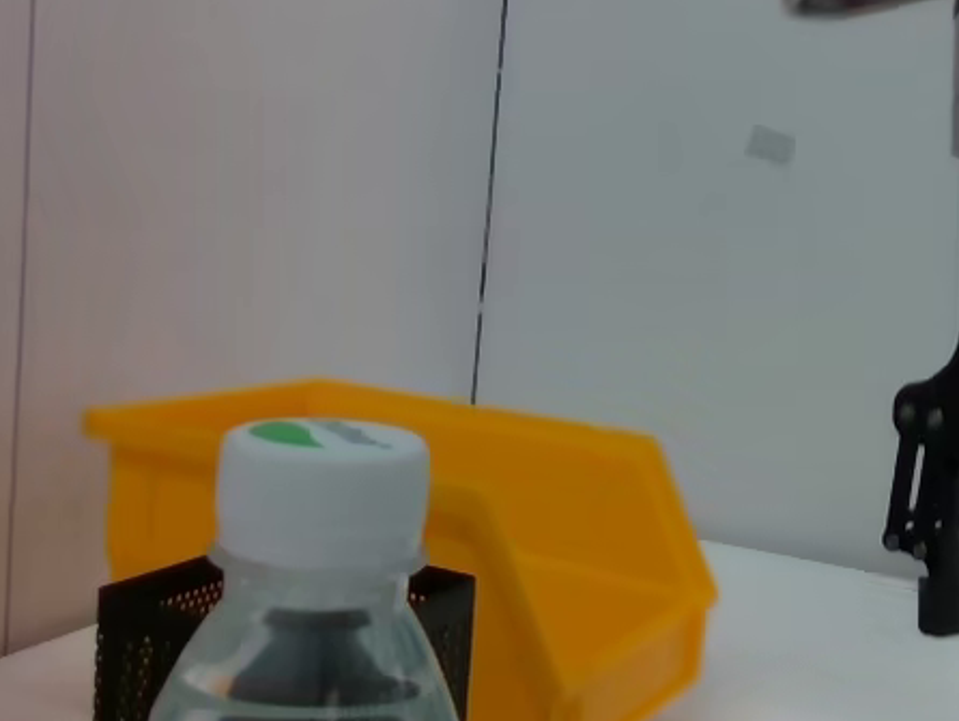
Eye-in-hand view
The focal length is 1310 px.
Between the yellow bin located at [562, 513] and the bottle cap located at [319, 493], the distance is 369 millimeters.
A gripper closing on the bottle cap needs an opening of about 30 millimeters.
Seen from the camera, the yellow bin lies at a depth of 551 millimeters.
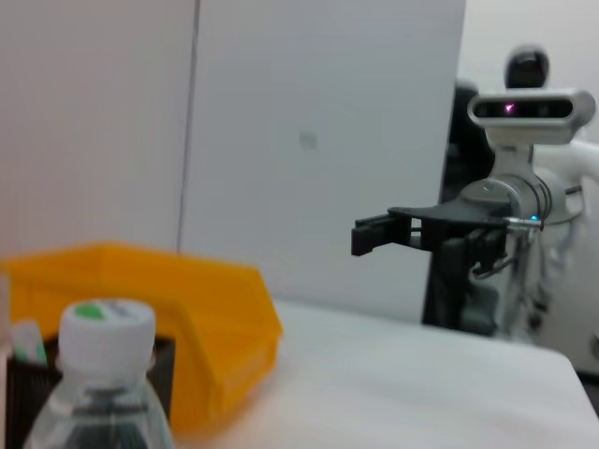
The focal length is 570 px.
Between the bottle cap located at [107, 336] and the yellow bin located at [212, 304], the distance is 372 millimeters.
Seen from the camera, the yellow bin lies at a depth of 559 millimeters.
